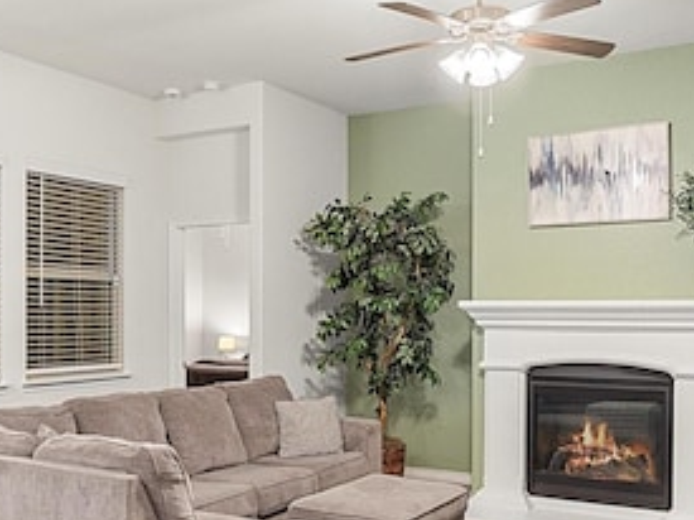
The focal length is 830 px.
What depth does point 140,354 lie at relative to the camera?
20.0ft

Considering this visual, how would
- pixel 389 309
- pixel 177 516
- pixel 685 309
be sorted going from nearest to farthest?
pixel 177 516
pixel 685 309
pixel 389 309

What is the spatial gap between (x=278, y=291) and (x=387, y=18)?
84.5 inches

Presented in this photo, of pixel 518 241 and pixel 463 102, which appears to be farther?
pixel 463 102

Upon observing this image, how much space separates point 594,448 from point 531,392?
499 millimetres

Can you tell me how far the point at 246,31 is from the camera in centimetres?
480

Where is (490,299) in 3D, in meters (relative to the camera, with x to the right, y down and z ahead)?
(0.94, 0.26, 5.34)

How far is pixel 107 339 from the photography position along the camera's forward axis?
597 cm

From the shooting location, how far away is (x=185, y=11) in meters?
4.51

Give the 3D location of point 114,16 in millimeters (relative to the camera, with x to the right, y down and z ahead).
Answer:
(-1246, -1299, 4610)

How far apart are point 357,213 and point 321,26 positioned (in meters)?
1.58

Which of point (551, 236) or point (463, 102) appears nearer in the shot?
point (551, 236)

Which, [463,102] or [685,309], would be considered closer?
[685,309]

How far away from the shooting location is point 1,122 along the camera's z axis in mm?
5248

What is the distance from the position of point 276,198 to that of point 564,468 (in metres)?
2.69

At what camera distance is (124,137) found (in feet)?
20.1

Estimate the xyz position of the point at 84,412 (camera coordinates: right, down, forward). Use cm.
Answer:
(-130, 76, 409)

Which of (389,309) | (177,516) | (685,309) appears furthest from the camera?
(389,309)

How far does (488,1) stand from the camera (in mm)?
4321

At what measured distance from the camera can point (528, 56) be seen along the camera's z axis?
5.10 m

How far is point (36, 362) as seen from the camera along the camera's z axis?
17.8 ft

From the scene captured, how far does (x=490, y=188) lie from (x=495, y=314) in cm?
84

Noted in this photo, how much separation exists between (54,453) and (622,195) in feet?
11.6
